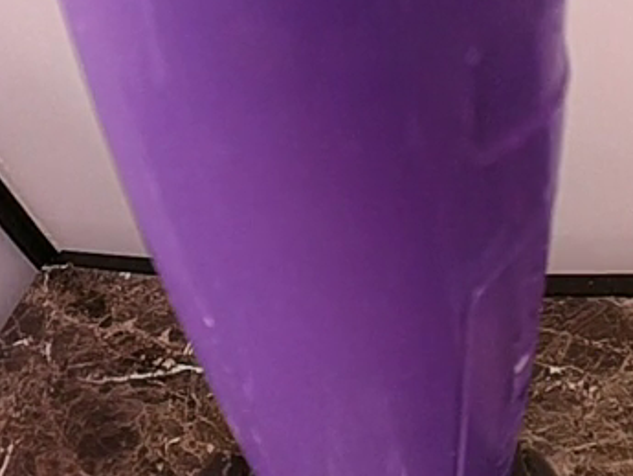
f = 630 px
Looking at this photo, what's the depth of point (127,434)? Answer in inches.
About 20.9 inches
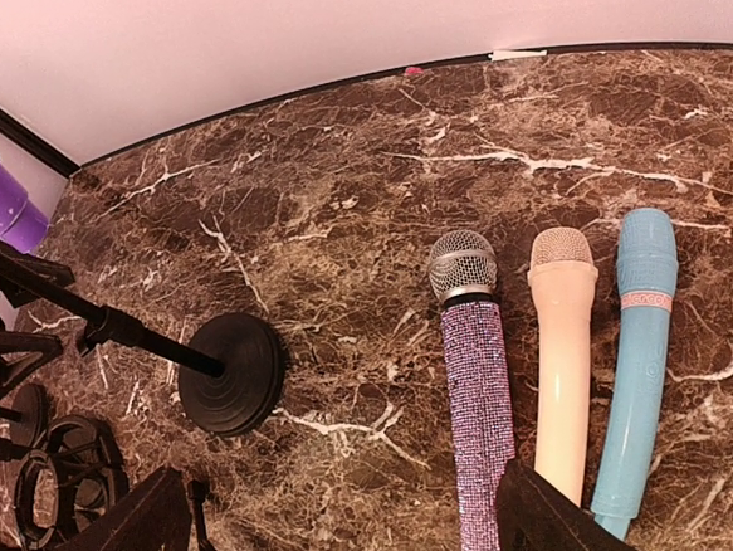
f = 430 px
Looking at this photo, what's the depth of point (577,484)? Answer in inches.
About 8.6 inches
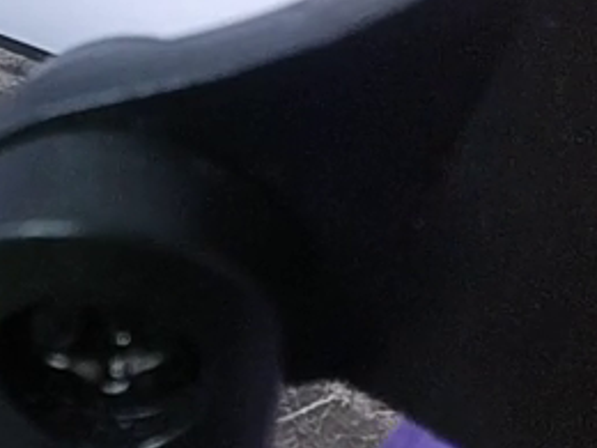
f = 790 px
Looking at this photo, what's the depth of point (338,198)? Answer in inches.
About 1.8 inches
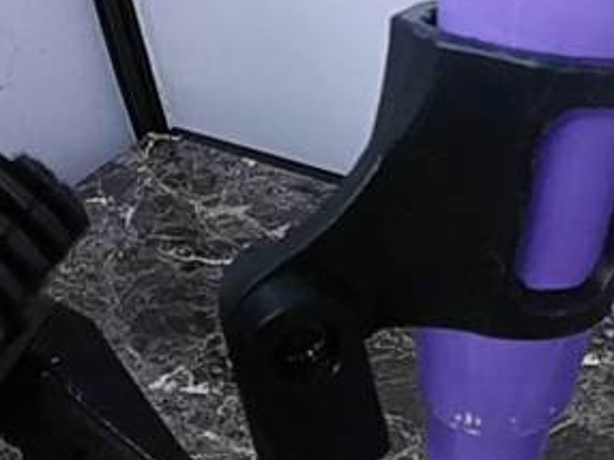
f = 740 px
Looking at this photo, what's the depth of point (456,332)? Answer in inches.
About 4.5 inches
